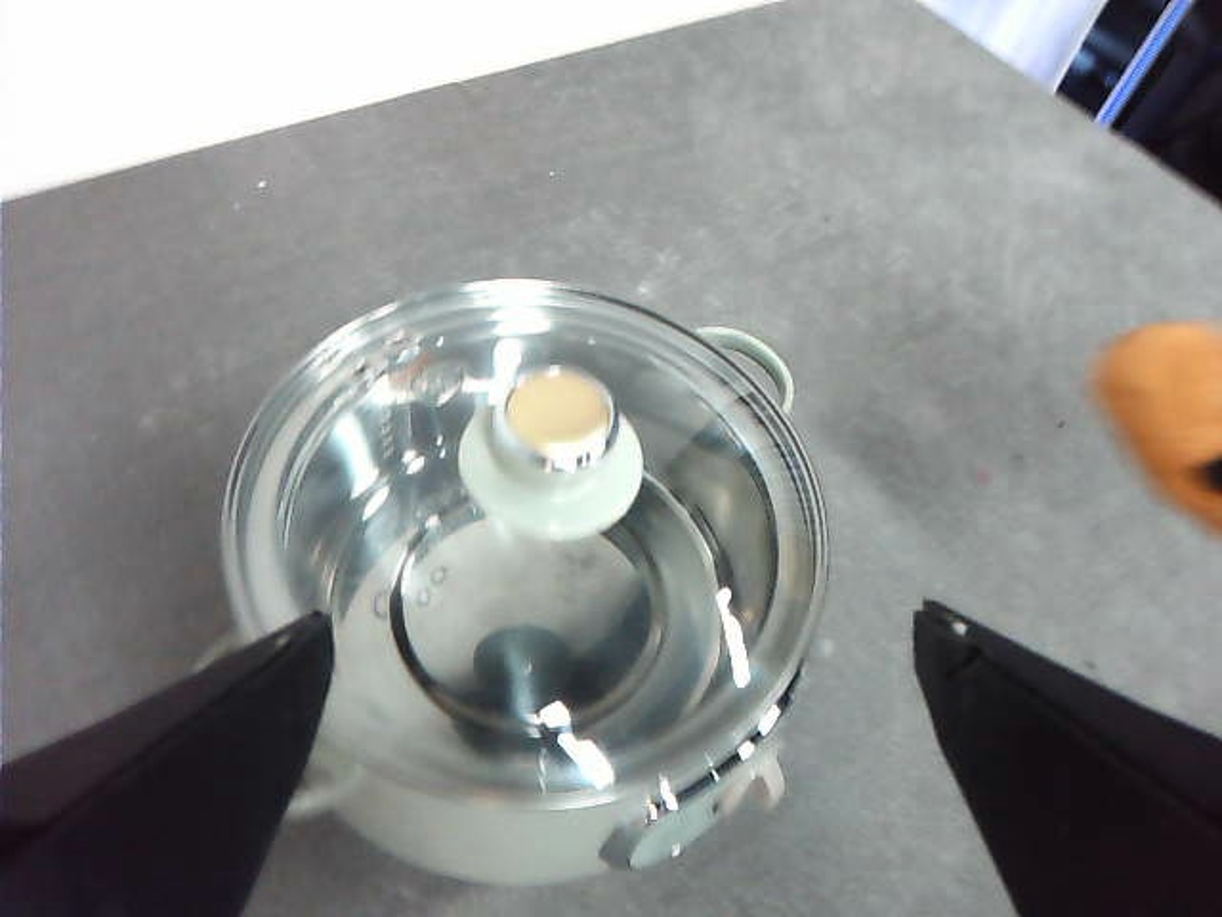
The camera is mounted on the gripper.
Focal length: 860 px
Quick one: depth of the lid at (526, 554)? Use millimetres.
The depth is 477 mm.

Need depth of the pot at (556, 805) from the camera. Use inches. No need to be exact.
Around 12 in.

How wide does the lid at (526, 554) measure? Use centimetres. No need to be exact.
24 cm or so.

